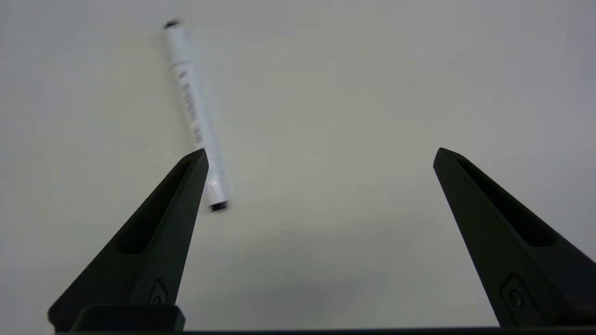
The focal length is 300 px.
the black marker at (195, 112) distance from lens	24.3 cm
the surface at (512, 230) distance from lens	7.7 cm
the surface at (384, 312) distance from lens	23.2 cm
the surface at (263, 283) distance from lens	22.8 cm
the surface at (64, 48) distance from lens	24.4 cm
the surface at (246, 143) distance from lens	24.6 cm
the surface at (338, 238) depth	23.9 cm
